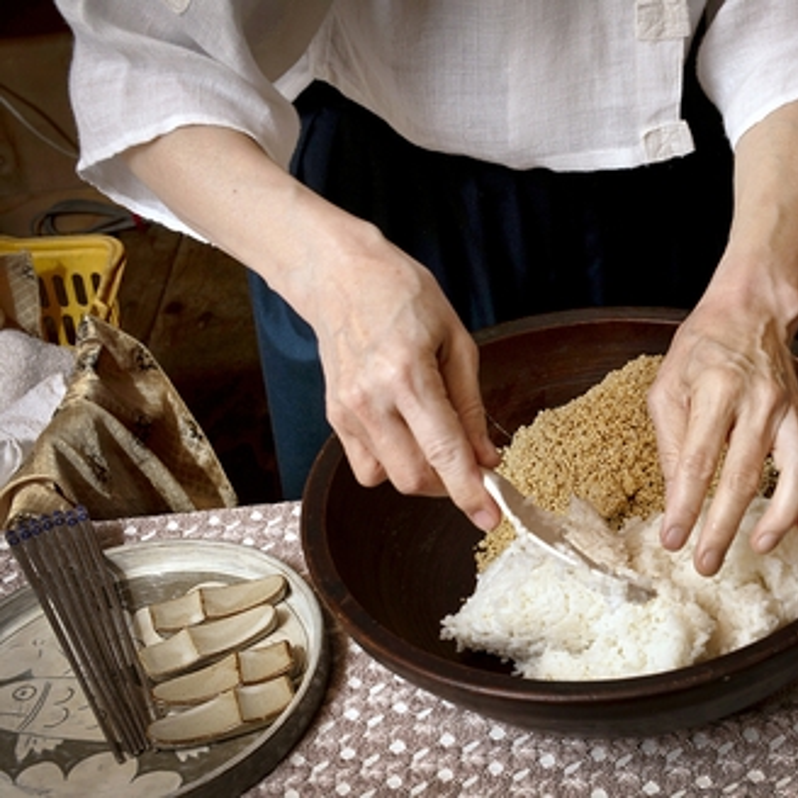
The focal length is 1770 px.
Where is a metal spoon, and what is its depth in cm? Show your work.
Pixel: (551, 534)
Opposite edges: (482, 480), (648, 599)
Span in the image = sqrt((648 - 482)**2 + (599 - 480)**2) = 204 px
Actual span ~ 12.4 cm
Distance = focal length * actual span / span in the image = 1770 * 12.4 / 204 = 107.6 cm
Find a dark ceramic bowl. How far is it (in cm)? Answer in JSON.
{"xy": [439, 568], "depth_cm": 119.0}
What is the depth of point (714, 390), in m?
1.048
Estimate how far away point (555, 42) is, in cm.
124.7
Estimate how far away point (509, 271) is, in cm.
141.0
